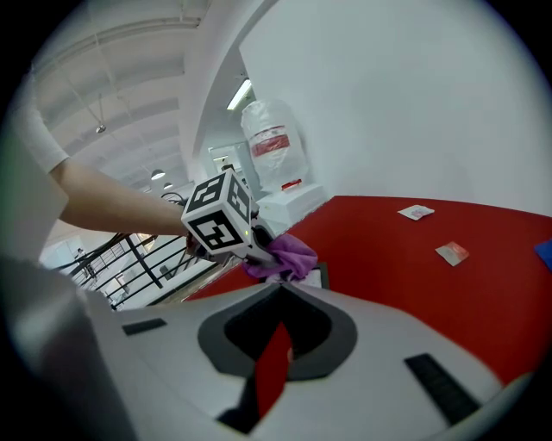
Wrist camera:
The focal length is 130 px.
Give me the direct distance from pixel (307, 253) to pixel (247, 161).
A. 5235 mm
B. 3168 mm
C. 1917 mm

A.

Is pixel (247, 161) further back in the scene than pixel (307, 253)?
A. No
B. Yes

B.

quick check: pixel (366, 239) or pixel (317, 118) closer to cam?
A. pixel (366, 239)
B. pixel (317, 118)

A.

What's farther from the viewpoint: pixel (163, 164) or pixel (335, 158)?
A. pixel (163, 164)
B. pixel (335, 158)

A.

